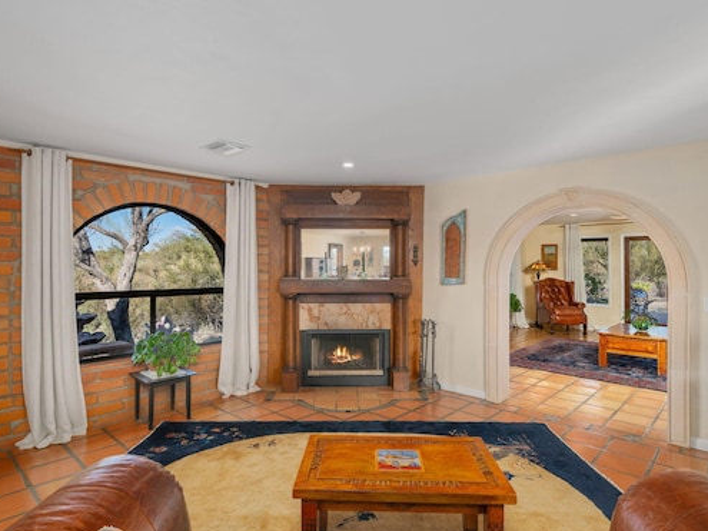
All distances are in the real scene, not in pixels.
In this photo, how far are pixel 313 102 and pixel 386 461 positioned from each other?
6.45 feet

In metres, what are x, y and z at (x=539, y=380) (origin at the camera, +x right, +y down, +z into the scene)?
(2.25, 1.39, 4.77)

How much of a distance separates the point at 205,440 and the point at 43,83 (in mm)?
2585

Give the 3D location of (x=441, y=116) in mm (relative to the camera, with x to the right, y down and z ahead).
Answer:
(547, -927, 2495)

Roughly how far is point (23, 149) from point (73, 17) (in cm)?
210

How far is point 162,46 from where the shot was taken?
1700 millimetres

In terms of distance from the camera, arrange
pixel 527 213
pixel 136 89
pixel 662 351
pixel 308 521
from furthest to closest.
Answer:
pixel 662 351, pixel 527 213, pixel 136 89, pixel 308 521

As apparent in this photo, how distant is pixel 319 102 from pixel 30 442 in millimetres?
3259

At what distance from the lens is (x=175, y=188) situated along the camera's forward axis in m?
3.89

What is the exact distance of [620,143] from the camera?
3033mm

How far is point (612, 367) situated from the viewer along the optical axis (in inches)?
209

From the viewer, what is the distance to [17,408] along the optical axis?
118 inches

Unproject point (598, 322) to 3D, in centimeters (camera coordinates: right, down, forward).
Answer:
(517, 121, 835)

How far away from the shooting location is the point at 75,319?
10.5 feet

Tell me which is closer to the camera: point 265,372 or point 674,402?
point 674,402

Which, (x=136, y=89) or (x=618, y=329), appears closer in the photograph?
(x=136, y=89)

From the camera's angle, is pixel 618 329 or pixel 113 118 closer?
pixel 113 118

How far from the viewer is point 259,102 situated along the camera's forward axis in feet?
7.51

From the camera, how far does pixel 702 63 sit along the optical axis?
1836mm

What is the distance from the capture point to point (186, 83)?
205cm

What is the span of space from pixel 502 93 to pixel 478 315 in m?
2.55

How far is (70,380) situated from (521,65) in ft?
12.4

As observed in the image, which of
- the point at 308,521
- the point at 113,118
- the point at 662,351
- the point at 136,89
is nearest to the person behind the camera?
the point at 308,521
